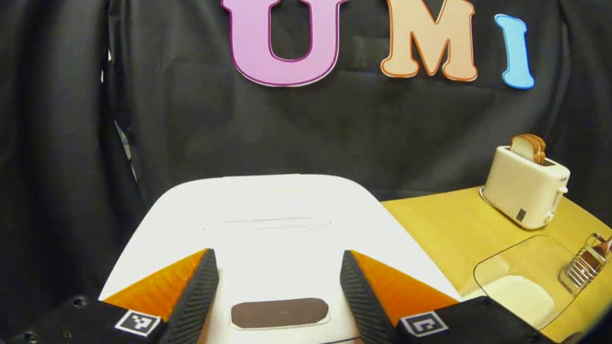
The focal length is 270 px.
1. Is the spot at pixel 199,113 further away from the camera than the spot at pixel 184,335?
yes
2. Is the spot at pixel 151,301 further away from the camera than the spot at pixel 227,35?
no
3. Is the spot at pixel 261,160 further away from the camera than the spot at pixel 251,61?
yes
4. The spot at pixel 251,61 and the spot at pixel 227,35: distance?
roughly 10.2 cm
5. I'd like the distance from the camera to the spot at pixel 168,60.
roughly 48.5 cm
